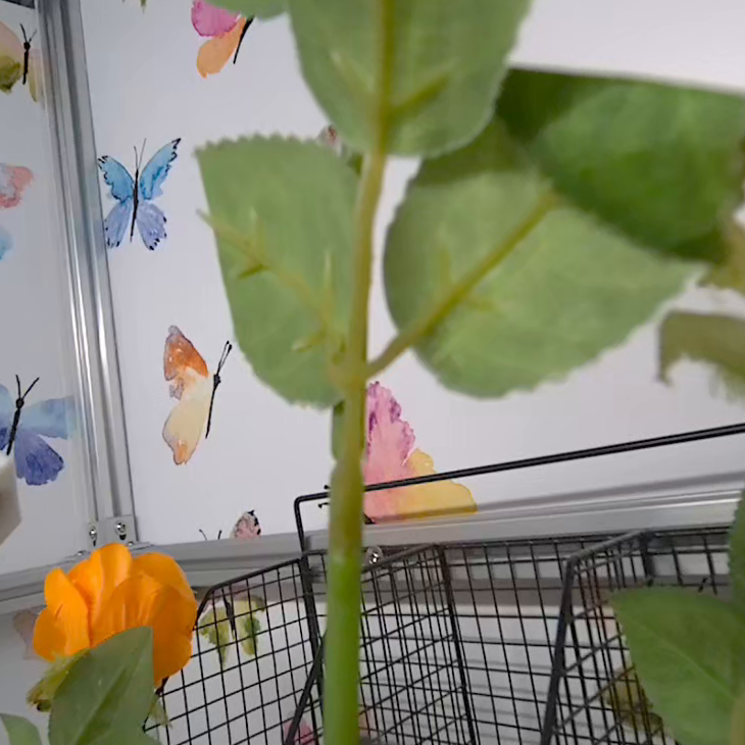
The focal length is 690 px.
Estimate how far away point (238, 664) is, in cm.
54.9
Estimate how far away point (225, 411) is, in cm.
55.7
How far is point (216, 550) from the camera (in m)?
0.518
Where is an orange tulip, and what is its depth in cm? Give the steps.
Location: (126, 590)
Opposite edges: (44, 593), (194, 626)
Size in pixels = √((194 − 44)² + (626 − 593)²) = 154 px
True size ≈ 7.4 cm
Depth = focal length × true size ÷ size in pixels = 690 × 7.4 ÷ 154 = 33.2 cm
